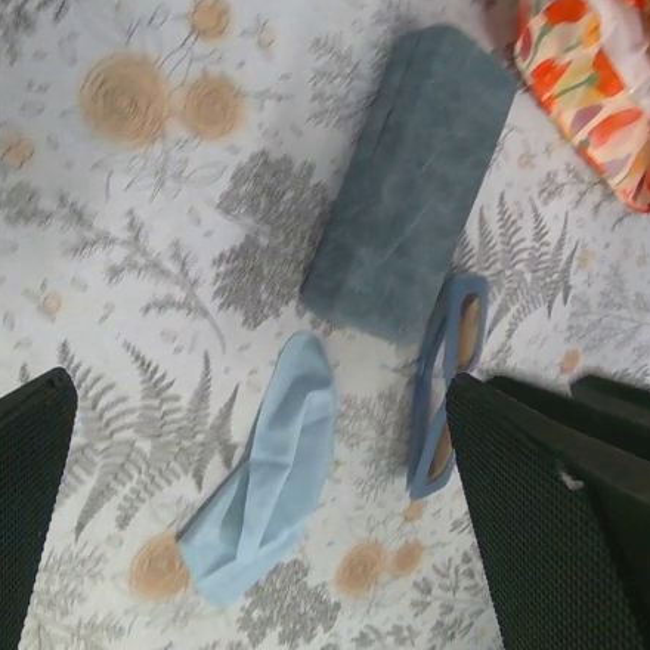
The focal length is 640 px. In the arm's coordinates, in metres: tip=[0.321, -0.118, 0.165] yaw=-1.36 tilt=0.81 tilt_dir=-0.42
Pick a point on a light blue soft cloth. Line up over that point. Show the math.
Light blue soft cloth: pixel (244, 531)
Where the gripper would land: (75, 269)
Offset right in the picture ≈ 0.074 m
Offset up in the picture ≈ -0.147 m
Picture right, in the arm's axes = (cos(yaw), sin(yaw)) = (cos(-1.36), sin(-1.36)) = (0.209, -0.978)
Picture up, in the arm's axes = (-sin(yaw), cos(yaw)) = (0.978, 0.209)
Move = offset right · picture right + offset up · picture up = 0.074 · (0.209, -0.978) + (-0.147) · (0.978, 0.209) = (-0.128, -0.103) m
Target = tip + move = (0.321, -0.118) + (-0.128, -0.103) = (0.193, -0.221) m
Length of the move = √((-0.128)² + (-0.103)²) = 0.164 m
Already lined up (within 0.02 m)? 0.164 ≥ 0.02, so no
